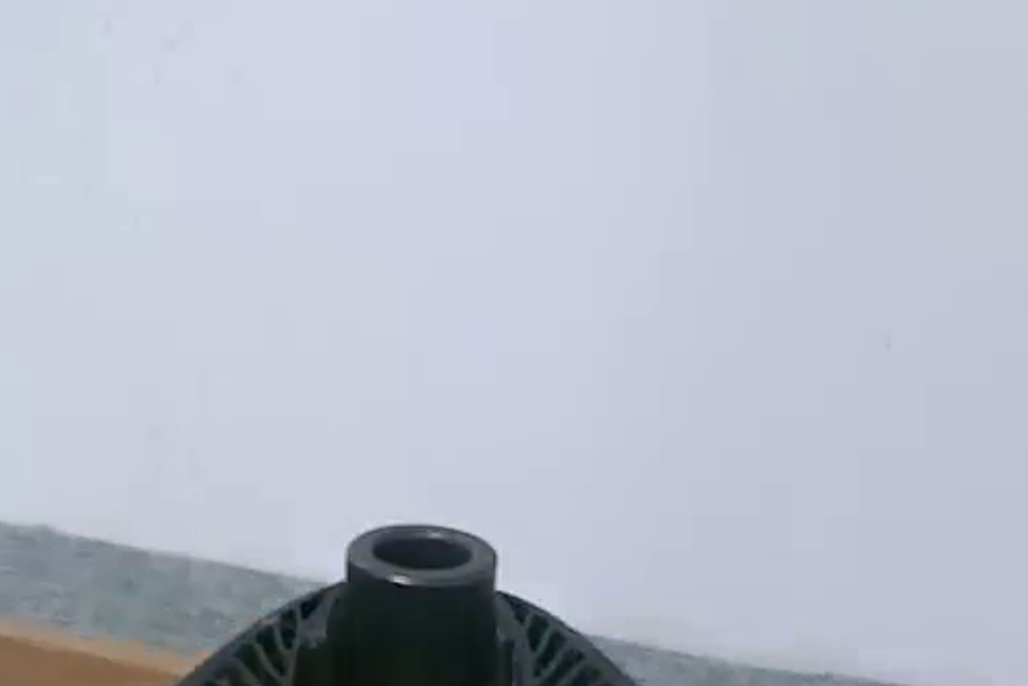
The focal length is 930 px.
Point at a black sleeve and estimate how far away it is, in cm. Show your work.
Pixel: (413, 668)
Opposite edges: (329, 684), (497, 680)
Size in pixels = √((497 − 329)² + (684 − 680)²) = 168 px
Physical size ≈ 2.1 cm
Depth = focal length × physical size ÷ size in pixels = 930 × 2.1 ÷ 168 = 11.6 cm
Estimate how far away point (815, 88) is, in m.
0.292
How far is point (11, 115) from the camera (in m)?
0.319
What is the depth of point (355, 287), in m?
0.319
